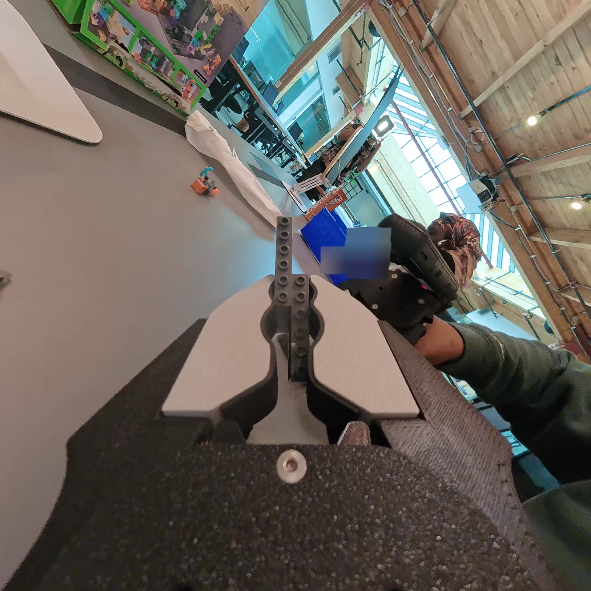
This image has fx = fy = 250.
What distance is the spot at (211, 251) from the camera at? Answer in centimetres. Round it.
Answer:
27 cm.
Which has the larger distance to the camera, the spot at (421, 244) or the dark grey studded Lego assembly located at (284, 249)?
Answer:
The spot at (421, 244).
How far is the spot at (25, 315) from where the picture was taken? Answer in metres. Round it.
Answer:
0.11 m.
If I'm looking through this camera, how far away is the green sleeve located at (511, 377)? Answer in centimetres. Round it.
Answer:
30 cm.
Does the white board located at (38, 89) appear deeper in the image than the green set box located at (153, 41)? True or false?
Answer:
False.
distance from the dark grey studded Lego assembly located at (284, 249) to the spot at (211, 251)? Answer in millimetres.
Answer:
176 mm.
